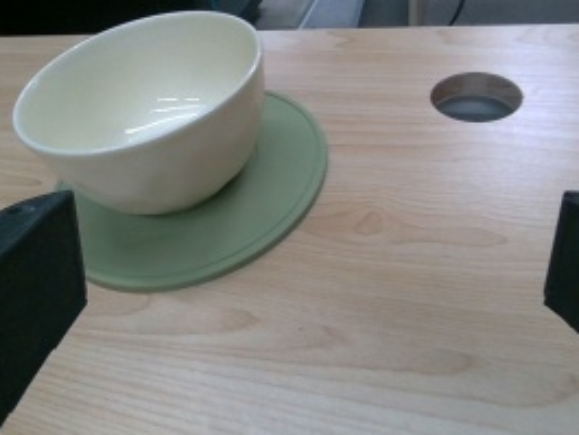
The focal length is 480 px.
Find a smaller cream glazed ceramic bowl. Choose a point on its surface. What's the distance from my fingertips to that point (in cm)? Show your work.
Where the fingertips would meet: pixel (311, 213), depth ≈ 11.2 cm
Smaller cream glazed ceramic bowl: pixel (138, 112), depth ≈ 28.3 cm
Ahead = object depth − fingertip depth = 28.3 − 11.2 = 17.1 cm
Right of the fingertips ≈ -8.9 cm
Down from the fingertips ≈ -4.8 cm
Straight-line distance = √(ahead² + right² + down²) = √(17.1² + (-8.9)² + (-4.8)²) = 19.9 cm
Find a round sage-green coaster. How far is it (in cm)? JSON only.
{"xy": [147, 252], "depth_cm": 22.6}
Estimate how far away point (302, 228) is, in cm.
22.5
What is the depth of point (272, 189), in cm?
24.1
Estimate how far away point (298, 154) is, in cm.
25.7
